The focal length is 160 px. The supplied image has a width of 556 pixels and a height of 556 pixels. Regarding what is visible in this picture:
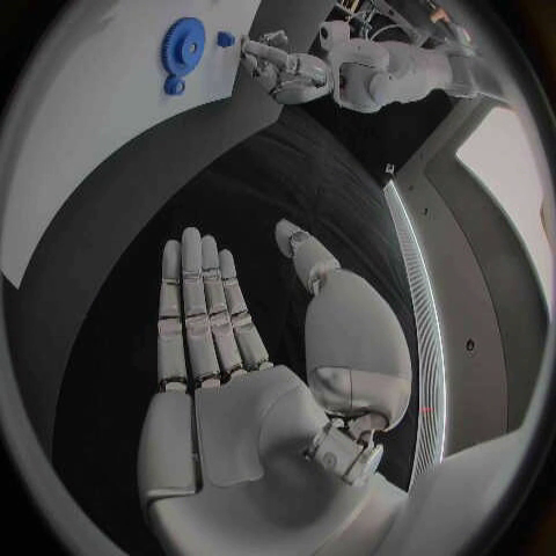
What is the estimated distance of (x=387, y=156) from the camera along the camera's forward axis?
2093mm
